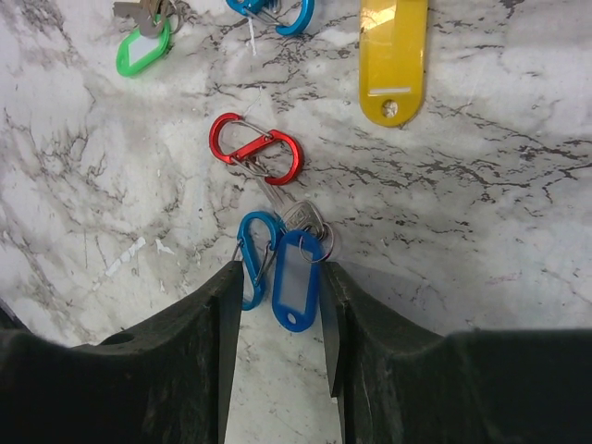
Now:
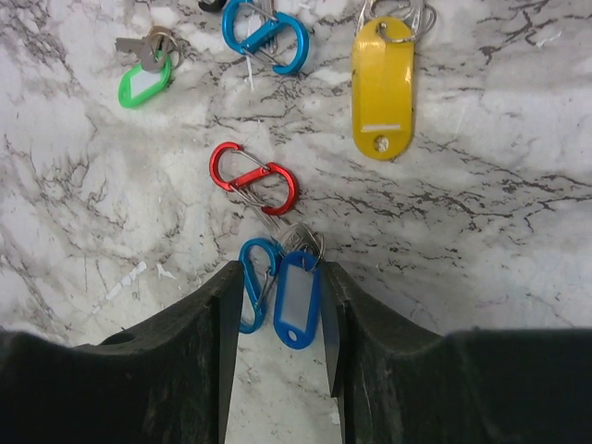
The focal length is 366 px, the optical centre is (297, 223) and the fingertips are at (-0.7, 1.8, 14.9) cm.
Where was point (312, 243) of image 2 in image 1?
[316, 223]
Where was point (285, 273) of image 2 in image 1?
[284, 252]
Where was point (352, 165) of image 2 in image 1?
[358, 132]
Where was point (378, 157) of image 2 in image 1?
[386, 124]
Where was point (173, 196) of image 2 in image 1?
[172, 169]
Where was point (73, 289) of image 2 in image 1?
[73, 266]
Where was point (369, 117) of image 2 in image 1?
[377, 79]
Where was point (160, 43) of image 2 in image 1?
[159, 7]
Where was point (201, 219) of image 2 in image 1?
[200, 192]
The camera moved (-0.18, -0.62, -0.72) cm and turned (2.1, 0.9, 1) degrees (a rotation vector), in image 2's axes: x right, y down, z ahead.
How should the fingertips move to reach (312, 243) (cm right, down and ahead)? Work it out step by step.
In image 1: (316, 223)
Lens distortion: small
Corrected for the turn = (316, 223) rotated by (-2.1, -0.9, -1) degrees = (310, 236)
Parallax in y = 236 - 243 = -7 px, too small to triangulate
Estimated depth: about 16.1 cm
Right of the camera = (x - centre x) * depth / focal length = (312 - 297) * 16.1 / 366 = 0.7 cm
Down from the camera = (y - centre y) * depth / focal length = (243 - 223) * 16.1 / 366 = 0.9 cm
Offset = (right, down, depth) - fingertips = (0.7, 0.9, 16.1) - (-0.7, 1.8, 14.9) = (1.4, -0.9, 1.2) cm
Between the fingers? maybe
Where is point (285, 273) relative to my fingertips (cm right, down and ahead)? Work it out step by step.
In image 1: (284, 252)
Lens distortion: small
Corrected for the turn = (284, 252) rotated by (-2.1, -0.9, -1) degrees = (279, 266)
Parallax in y = 266 - 273 = -7 px, too small to triangulate
Estimated depth: about 17.0 cm
Right of the camera = (x - centre x) * depth / focal length = (285 - 297) * 17.0 / 366 = -0.6 cm
Down from the camera = (y - centre y) * depth / focal length = (273 - 223) * 17.0 / 366 = 2.3 cm
Offset = (right, down, depth) - fingertips = (-0.6, 2.3, 17.0) - (-0.7, 1.8, 14.9) = (0.1, 0.5, 2.1) cm
Between the fingers? no
